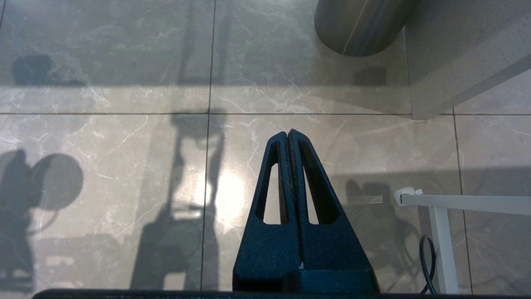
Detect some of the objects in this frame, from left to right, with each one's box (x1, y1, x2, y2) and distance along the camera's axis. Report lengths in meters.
- dark metal trash can: [314, 0, 419, 56], 0.577 m
- white metal frame: [400, 194, 531, 294], 0.425 m
- gray panel: [406, 0, 531, 119], 0.470 m

